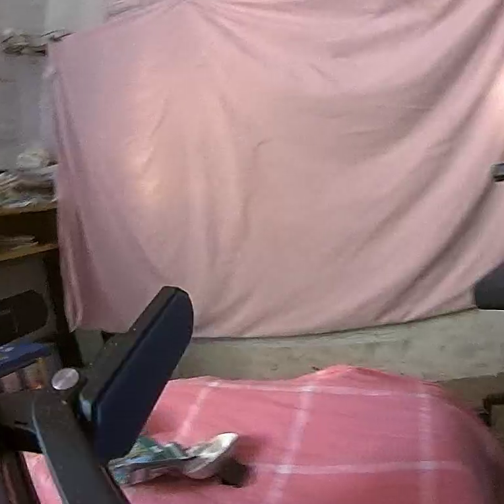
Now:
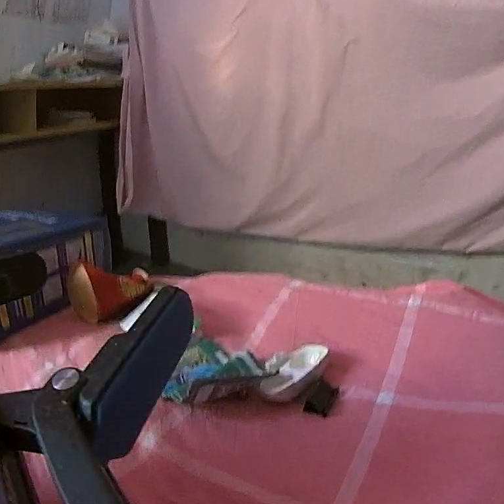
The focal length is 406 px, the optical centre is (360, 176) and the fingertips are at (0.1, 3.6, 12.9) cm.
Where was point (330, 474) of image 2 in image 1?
out of view
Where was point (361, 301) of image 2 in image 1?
[267, 393]
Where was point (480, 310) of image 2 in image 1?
[370, 386]
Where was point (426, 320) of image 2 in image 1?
[320, 402]
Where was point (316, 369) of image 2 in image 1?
[227, 451]
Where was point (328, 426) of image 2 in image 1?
[239, 493]
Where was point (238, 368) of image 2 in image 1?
[166, 455]
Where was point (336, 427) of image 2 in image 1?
[245, 493]
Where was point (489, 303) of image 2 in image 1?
[381, 378]
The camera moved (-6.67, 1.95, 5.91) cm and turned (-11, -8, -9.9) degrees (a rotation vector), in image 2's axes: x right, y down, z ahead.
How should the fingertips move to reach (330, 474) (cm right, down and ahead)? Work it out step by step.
Match in image 1: out of view, so can't triangulate
Depth: about 16.3 cm
Right of the camera: about -1.5 cm
Down from the camera: about 15.0 cm
From the fingertips = (right, down, depth) - fingertips = (-1.5, 15.0, 16.3) - (0.1, 3.6, 12.9) = (-1.6, 11.4, 3.4) cm
Is that point where the fingertips would close? no
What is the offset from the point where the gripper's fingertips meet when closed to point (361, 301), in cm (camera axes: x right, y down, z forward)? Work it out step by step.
Match in image 1: (267, 393)
Lens distortion: too large to triangulate
Depth: about 32.1 cm
Right of the camera: about 0.1 cm
Down from the camera: about 10.2 cm
From the fingertips = (right, down, depth) - fingertips = (0.1, 10.2, 32.1) - (0.1, 3.6, 12.9) = (0.0, 6.6, 19.2) cm
Is that point where the fingertips would close? no
